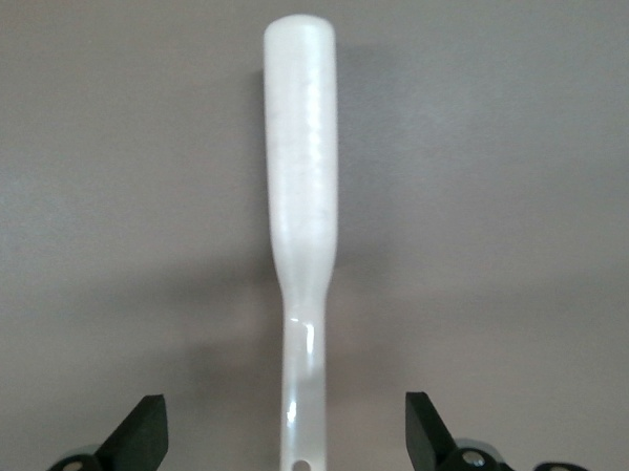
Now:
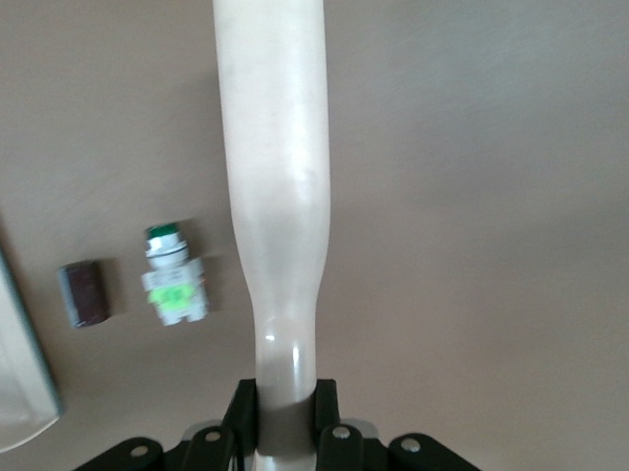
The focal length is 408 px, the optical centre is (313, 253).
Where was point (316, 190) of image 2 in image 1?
moved
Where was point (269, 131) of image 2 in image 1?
moved
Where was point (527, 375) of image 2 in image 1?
out of view
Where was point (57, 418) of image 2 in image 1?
out of view
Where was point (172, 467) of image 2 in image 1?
on the gripper
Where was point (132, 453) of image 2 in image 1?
on the gripper
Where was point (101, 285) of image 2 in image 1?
out of view
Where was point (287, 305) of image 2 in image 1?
moved
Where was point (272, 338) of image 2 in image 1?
moved
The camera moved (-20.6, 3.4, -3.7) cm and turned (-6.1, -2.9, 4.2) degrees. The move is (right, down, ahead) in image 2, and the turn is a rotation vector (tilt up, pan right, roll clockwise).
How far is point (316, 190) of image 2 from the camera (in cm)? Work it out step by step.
Match in image 1: it moved, so can't triangulate
Estimated depth ≈ 14.8 cm
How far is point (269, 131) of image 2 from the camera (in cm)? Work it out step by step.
Match in image 1: it moved, so can't triangulate
Estimated depth ≈ 14.1 cm
